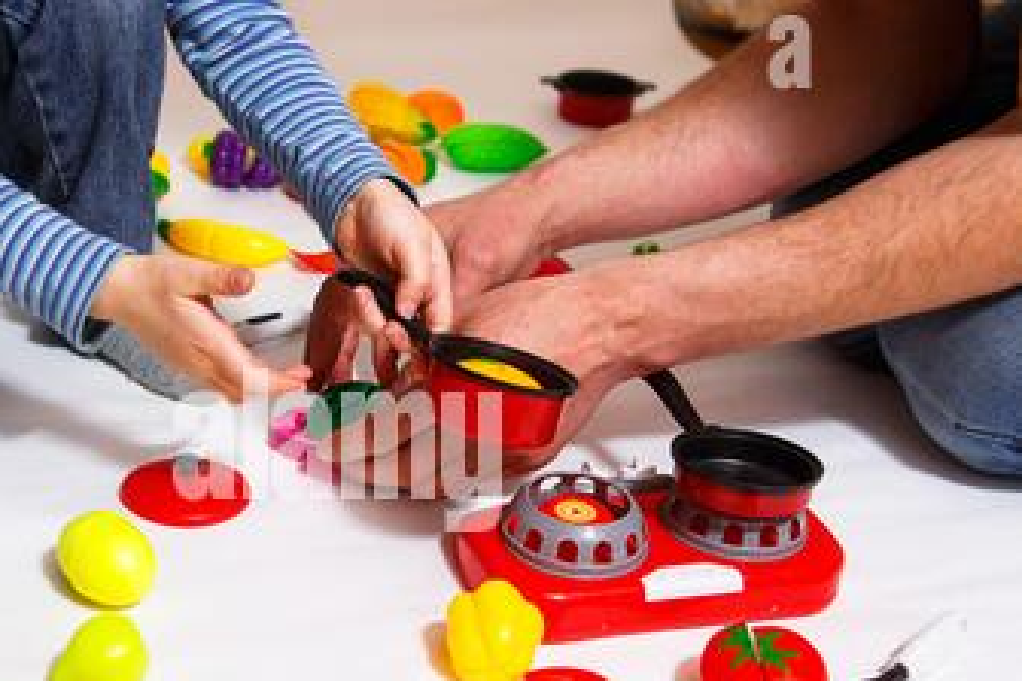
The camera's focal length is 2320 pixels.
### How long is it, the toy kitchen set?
Looks like 0.6 feet.

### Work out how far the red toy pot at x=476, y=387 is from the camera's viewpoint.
About 3.9 feet from the camera.

